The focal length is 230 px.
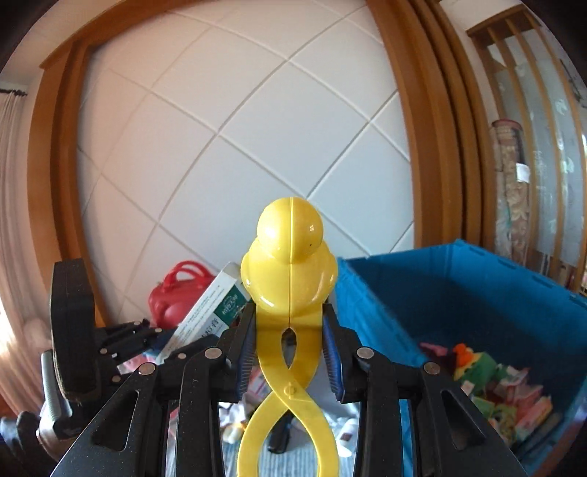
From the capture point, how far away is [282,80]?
684 millimetres

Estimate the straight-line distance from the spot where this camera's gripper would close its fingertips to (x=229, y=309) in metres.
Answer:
0.096

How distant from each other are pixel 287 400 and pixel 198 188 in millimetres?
816

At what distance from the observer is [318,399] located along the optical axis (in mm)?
454

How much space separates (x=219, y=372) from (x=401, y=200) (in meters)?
0.943

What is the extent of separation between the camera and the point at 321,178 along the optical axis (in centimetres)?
79.6

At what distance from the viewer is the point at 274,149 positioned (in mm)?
759

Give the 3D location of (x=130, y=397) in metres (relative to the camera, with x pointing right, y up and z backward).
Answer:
(-0.050, -0.047, -0.047)

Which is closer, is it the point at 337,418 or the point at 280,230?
the point at 280,230

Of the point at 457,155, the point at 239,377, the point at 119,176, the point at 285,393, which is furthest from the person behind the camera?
the point at 119,176

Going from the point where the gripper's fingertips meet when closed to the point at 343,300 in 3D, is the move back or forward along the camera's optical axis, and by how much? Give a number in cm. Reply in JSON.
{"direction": "forward", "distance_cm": 33.7}

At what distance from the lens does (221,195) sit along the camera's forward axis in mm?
786

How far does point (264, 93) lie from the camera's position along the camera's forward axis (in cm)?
69.6

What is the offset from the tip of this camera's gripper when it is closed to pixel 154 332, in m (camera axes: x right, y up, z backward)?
(-0.127, -0.040, -0.046)

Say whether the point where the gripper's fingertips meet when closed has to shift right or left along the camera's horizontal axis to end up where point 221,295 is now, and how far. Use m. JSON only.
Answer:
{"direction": "left", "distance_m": 0.063}

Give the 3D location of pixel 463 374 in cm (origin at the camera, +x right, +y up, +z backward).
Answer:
(33.3, -23.6, -28.5)

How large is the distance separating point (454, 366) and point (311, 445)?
0.328m

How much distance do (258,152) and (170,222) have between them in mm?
430

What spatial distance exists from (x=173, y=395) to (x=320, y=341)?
6.9 cm

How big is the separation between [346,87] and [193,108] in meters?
0.598

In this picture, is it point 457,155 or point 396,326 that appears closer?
point 396,326

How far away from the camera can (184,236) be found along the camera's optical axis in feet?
2.663

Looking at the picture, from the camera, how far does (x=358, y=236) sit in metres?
0.861

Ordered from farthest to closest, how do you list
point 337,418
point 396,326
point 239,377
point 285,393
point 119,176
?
point 119,176 → point 337,418 → point 396,326 → point 285,393 → point 239,377

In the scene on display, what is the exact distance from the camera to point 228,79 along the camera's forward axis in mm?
666

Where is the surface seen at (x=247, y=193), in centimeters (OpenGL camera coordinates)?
(-15.0, 20.5, -79.2)

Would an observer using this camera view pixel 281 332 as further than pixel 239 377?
Yes
